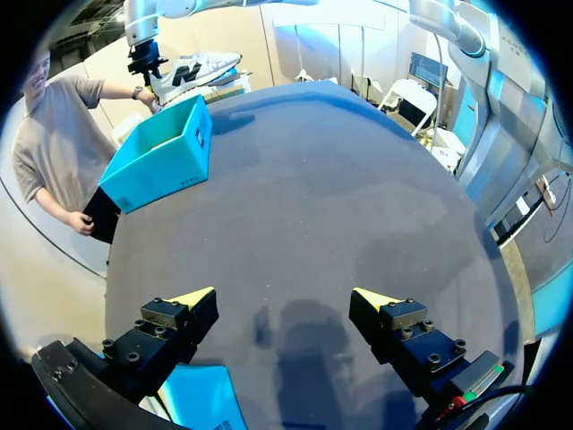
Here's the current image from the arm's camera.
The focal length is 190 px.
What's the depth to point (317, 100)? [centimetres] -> 65.8 centimetres
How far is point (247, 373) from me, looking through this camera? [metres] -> 0.206 metres
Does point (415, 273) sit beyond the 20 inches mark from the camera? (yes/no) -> no
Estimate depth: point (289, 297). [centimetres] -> 27.0 centimetres
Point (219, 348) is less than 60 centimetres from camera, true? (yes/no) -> yes
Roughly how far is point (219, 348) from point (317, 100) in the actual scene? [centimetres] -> 83.8 centimetres
